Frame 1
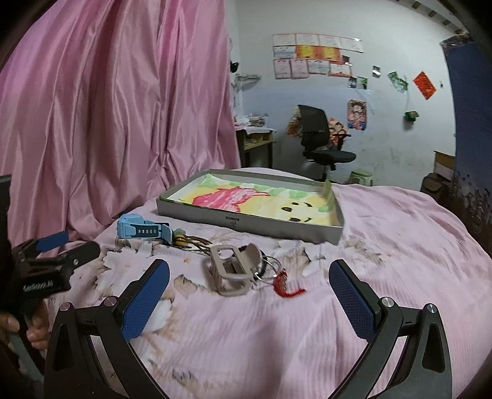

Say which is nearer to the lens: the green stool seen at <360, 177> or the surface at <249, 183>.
the surface at <249, 183>
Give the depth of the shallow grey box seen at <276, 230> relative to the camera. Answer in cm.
29.6 centimeters
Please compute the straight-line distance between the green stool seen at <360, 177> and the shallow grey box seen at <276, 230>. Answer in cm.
196.2 centimeters
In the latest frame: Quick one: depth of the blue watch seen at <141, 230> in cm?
23.7 centimeters
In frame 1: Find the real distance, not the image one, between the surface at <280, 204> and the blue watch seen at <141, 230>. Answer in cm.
28.9 centimeters
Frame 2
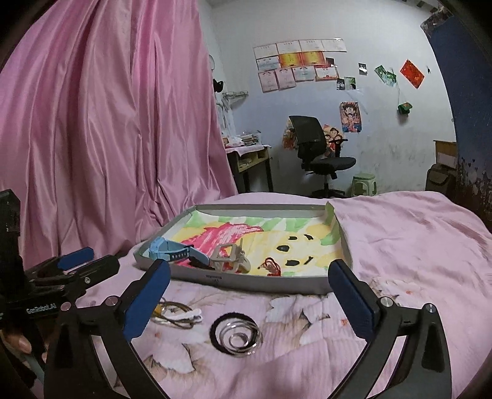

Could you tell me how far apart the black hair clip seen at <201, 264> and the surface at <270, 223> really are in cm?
19.2 centimeters
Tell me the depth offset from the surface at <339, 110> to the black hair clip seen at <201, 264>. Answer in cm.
-147.8 centimeters
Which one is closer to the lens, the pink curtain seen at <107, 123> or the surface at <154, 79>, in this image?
the pink curtain seen at <107, 123>
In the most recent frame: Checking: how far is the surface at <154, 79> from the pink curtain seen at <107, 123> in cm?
53.9 centimeters
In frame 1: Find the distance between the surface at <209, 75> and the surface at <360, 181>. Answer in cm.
182.4 centimeters
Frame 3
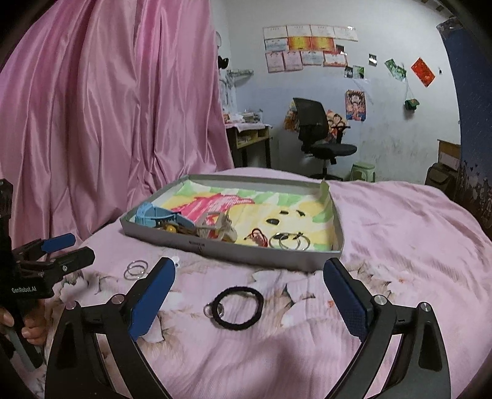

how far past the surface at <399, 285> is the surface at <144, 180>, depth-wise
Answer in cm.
68.3 centimeters
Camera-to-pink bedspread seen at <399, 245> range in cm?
22.7 centimeters
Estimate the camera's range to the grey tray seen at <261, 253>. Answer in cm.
21.7 centimeters
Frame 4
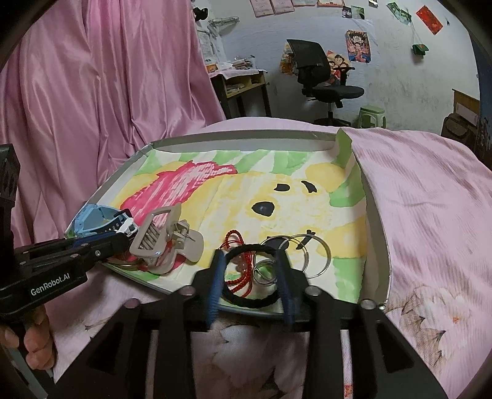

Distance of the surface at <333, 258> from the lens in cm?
13.6 centimeters
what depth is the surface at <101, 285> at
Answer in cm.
13.2 centimeters
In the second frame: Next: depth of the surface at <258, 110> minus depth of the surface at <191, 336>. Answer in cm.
190.4 centimeters
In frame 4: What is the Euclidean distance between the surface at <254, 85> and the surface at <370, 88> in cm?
123.2 centimeters
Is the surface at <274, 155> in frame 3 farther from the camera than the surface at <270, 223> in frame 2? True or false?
true
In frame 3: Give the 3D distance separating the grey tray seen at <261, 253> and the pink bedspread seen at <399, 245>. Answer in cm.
22.9 centimeters
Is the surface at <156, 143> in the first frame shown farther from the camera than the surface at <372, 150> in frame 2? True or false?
false
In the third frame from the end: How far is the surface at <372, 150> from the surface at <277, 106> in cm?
124.5 centimeters
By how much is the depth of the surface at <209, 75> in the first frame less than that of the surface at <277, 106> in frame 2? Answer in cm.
88.9 centimeters
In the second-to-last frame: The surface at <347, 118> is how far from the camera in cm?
175.2 centimeters
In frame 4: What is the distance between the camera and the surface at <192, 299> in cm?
6.9 centimeters
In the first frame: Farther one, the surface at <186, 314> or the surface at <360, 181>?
the surface at <360, 181>
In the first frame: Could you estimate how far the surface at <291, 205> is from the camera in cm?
41.5 centimeters
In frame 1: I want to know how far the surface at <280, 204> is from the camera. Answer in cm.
41.6 centimeters
